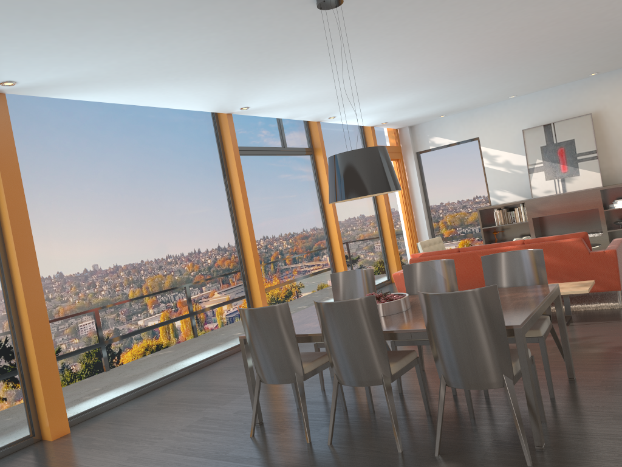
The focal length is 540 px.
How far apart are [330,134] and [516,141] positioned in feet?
12.4

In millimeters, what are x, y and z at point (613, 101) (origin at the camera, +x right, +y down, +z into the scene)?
(5385, -2255, 9580)

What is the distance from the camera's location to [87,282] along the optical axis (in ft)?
18.0

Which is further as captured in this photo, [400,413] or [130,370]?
[130,370]

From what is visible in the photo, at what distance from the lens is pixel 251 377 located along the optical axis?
421 cm

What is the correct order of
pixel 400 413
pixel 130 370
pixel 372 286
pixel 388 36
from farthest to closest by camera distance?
pixel 130 370, pixel 388 36, pixel 372 286, pixel 400 413

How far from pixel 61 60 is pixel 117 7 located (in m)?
1.04

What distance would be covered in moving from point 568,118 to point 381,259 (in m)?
4.31

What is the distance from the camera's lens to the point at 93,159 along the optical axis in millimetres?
5759

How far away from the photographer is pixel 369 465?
3.21 m

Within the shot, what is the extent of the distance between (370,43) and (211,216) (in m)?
3.03

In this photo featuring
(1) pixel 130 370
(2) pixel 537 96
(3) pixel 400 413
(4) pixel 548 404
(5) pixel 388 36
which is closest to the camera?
(4) pixel 548 404

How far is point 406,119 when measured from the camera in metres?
10.7

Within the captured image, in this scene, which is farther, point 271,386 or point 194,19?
point 271,386

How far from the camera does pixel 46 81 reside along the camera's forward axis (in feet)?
15.7

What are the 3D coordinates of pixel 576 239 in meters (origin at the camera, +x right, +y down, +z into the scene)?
(2.83, 0.11, 5.74)

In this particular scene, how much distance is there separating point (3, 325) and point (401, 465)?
3.69 m

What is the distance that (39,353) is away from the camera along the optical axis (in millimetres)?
4805

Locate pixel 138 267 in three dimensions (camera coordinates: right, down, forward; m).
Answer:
(-1.93, 0.44, 6.02)

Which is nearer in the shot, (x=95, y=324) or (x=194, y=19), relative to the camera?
(x=194, y=19)

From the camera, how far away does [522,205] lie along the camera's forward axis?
10055mm

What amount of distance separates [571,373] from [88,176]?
4.87m

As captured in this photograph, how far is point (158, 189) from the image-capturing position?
6407 mm
